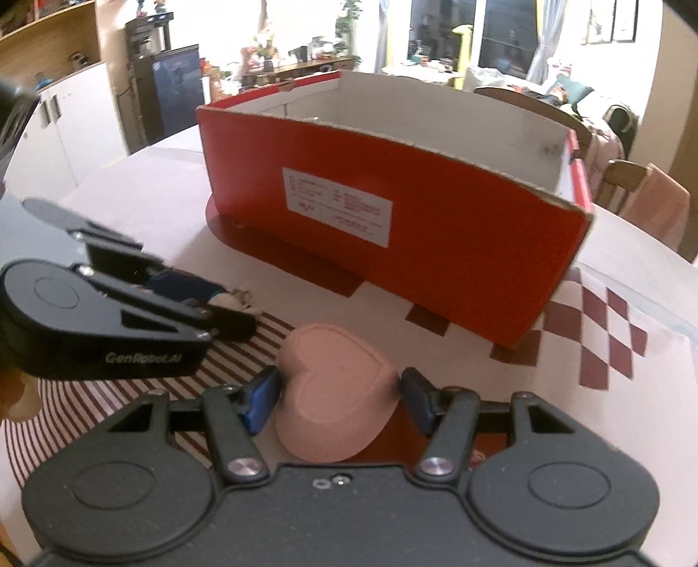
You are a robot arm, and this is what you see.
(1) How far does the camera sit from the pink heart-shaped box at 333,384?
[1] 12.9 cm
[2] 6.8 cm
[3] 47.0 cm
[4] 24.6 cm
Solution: 1
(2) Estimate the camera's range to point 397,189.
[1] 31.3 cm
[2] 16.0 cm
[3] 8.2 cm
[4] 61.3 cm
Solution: 2
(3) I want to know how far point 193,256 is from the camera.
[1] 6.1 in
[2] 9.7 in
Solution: 2
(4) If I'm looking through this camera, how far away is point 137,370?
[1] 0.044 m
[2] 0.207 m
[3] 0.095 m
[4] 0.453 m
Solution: 3
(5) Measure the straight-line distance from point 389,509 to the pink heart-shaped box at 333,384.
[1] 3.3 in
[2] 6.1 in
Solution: 1
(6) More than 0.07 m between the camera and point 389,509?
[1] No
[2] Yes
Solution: 1
